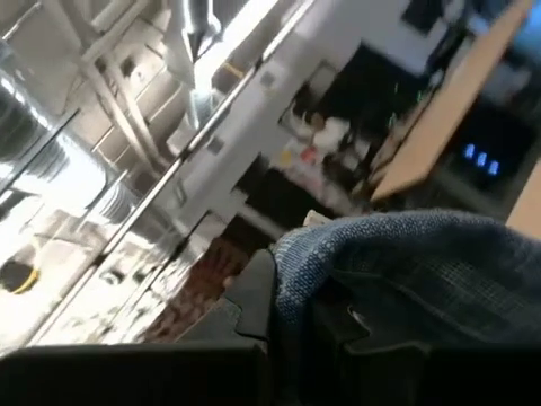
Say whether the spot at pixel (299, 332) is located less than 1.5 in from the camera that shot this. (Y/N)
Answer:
N
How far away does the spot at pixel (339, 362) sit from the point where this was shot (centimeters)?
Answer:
That's 5.9 cm.
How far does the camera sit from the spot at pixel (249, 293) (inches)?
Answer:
Roughly 3.0 in from the viewpoint.
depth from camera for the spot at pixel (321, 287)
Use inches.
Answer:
About 3.2 in.
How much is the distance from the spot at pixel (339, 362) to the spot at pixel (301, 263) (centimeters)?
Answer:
About 3.2 cm, straight-line.
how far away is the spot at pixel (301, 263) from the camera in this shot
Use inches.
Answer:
3.5 in from the camera.
